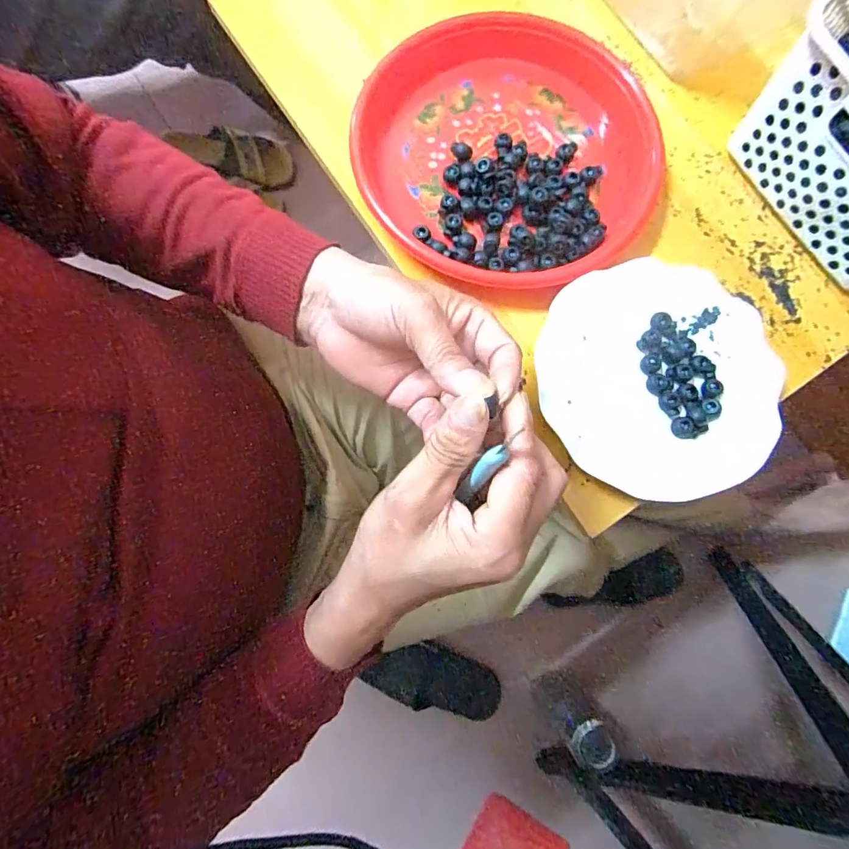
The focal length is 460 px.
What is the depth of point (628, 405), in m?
0.348
